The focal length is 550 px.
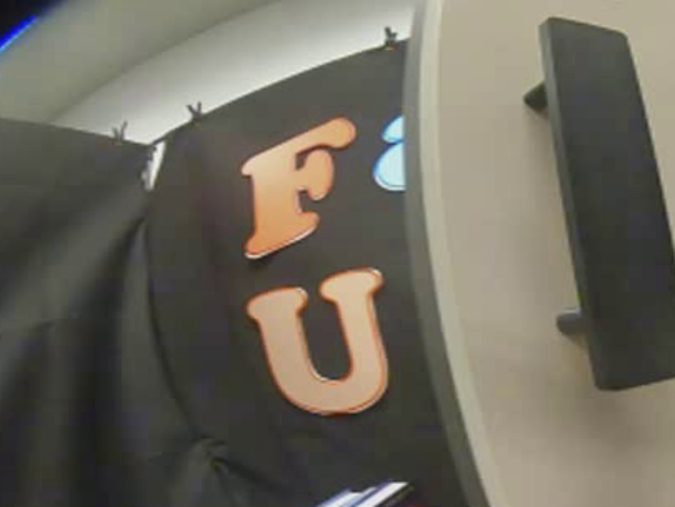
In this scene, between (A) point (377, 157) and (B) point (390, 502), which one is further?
(A) point (377, 157)

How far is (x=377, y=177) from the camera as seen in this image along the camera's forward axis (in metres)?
1.072

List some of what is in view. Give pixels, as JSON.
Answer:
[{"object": "long black handle", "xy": [614, 200]}]

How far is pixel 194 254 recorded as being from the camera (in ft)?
4.201

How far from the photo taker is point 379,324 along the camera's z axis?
39.57 inches

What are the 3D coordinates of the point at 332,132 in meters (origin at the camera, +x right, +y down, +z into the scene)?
(-0.034, -0.288, 1.160)

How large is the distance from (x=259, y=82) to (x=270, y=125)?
1.037 feet

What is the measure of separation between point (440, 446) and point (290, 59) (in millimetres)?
1212

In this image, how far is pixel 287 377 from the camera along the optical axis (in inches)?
43.17

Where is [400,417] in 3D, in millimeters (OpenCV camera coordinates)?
(107, 337, 959)

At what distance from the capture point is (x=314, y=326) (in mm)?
1080

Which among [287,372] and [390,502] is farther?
[287,372]

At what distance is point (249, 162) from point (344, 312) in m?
0.490

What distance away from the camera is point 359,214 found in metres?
1.073

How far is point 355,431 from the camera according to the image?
3.300 feet

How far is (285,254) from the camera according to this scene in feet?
3.766

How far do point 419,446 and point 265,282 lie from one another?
19.55 inches
